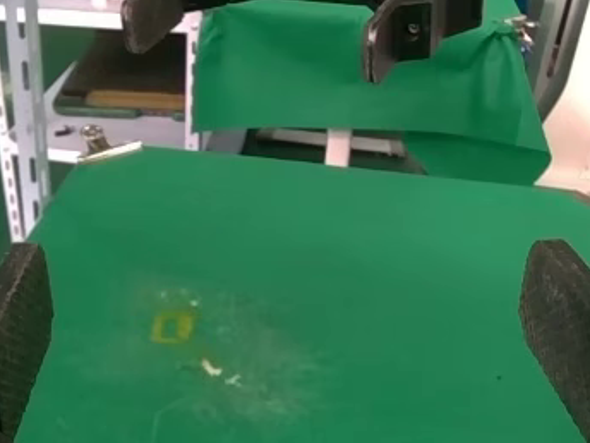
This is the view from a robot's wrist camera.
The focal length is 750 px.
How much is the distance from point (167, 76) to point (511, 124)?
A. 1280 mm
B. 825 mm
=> B
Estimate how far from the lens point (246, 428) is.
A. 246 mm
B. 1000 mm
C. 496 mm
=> C
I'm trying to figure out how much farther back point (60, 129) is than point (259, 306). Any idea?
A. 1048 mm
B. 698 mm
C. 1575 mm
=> A
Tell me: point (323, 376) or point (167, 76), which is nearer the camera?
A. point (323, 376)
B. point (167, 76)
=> A
